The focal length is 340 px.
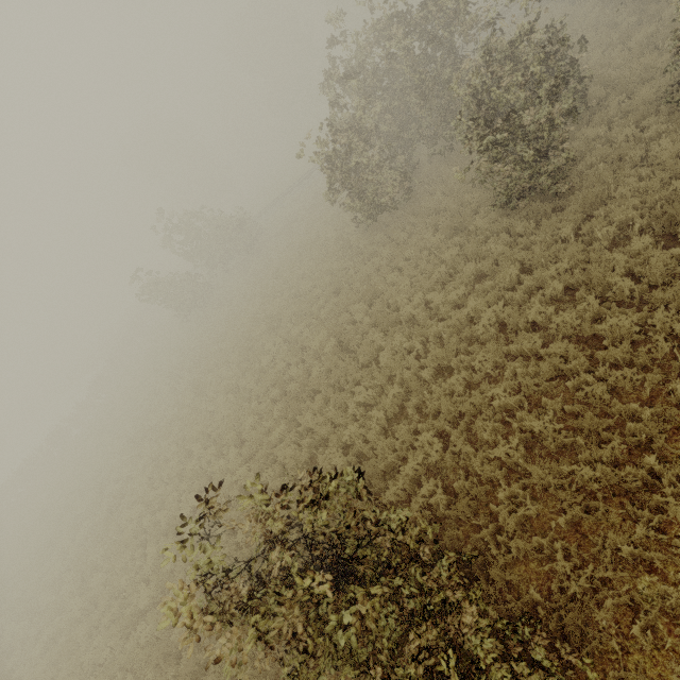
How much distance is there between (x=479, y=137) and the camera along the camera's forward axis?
28.1ft

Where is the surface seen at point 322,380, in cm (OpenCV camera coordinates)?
(-61, 142, 1180)

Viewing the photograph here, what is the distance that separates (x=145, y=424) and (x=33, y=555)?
858cm

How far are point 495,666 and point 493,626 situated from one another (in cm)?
46

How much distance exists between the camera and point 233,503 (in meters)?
10.9

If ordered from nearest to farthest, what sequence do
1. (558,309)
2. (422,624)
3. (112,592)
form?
(422,624) < (558,309) < (112,592)

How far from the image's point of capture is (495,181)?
10102mm

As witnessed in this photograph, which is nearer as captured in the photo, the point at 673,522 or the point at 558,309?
the point at 673,522

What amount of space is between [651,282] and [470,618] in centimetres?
783

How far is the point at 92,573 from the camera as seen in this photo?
45.1 feet

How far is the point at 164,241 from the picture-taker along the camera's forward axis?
28.1 m

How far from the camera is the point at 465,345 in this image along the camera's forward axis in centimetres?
923

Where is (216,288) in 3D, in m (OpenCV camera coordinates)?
(-11.32, -4.71, 31.09)

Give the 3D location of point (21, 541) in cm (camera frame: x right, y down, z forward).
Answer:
(-1898, 1201, 2028)

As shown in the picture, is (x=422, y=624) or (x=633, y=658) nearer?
(x=422, y=624)

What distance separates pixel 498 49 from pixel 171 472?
1877 cm

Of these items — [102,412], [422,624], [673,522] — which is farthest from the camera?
[102,412]

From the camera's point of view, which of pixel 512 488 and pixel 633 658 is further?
pixel 512 488

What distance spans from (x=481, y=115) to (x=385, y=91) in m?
6.87

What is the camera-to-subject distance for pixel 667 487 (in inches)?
198

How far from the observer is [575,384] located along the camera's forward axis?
683 centimetres

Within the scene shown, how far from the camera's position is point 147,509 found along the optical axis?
46.4 ft
